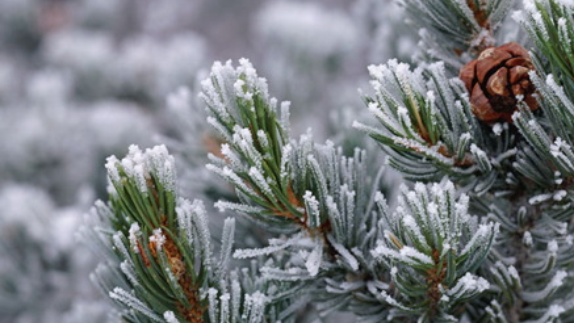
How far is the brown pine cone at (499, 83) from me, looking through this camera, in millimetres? ~449 millimetres
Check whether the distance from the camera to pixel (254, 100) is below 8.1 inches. No
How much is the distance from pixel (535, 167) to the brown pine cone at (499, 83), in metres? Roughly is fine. ~0.04 metres
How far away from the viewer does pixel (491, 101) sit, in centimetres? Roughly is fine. ~45 centimetres
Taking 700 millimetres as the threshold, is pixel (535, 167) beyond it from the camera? No
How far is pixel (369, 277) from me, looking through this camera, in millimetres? ~475 millimetres
